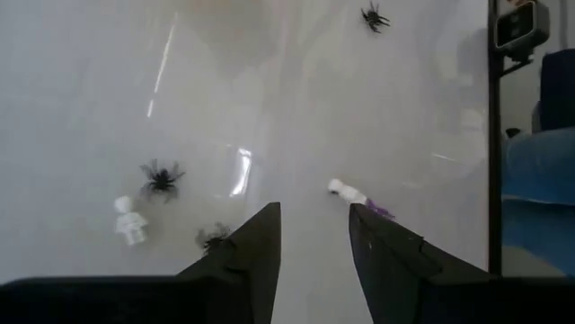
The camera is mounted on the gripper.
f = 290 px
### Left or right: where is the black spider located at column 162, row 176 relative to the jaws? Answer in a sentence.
The black spider located at column 162, row 176 lies to the gripper's left.

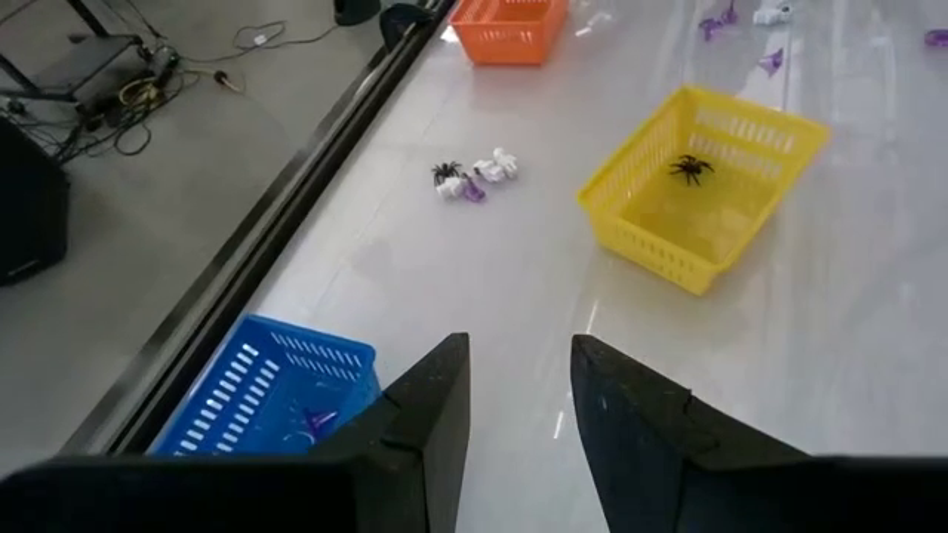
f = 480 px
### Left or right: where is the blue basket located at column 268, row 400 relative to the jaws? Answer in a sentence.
The blue basket located at column 268, row 400 lies to the gripper's left.

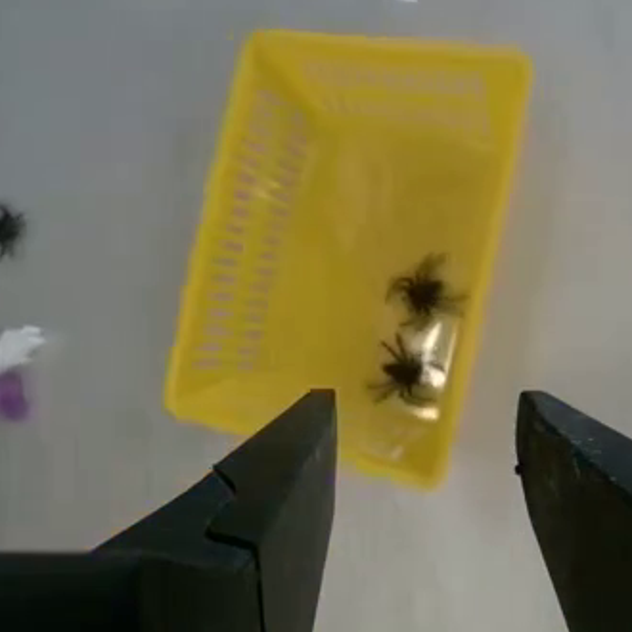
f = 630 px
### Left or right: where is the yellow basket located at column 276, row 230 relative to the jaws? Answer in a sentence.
The yellow basket located at column 276, row 230 lies to the gripper's left.

